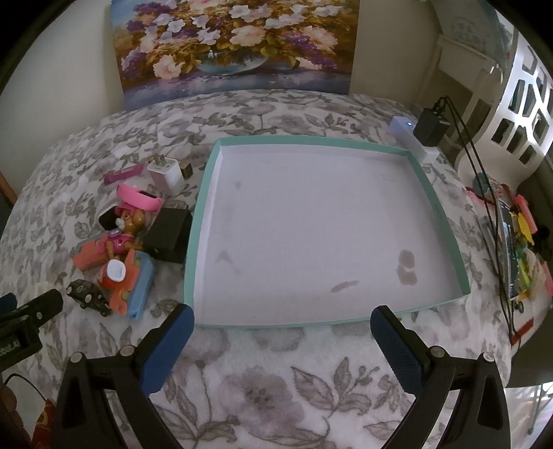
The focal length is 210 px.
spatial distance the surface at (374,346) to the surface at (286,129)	33.0 cm.
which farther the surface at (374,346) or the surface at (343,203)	The surface at (343,203).
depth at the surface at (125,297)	16.5 cm.
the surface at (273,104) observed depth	36.1 cm.
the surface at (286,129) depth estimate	31.6 cm.
